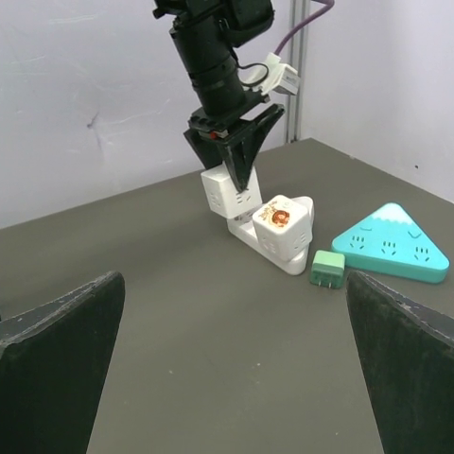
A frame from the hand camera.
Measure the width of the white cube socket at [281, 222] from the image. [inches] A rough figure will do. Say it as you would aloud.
three inches
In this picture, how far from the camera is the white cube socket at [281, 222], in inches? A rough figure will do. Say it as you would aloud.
eighteen inches
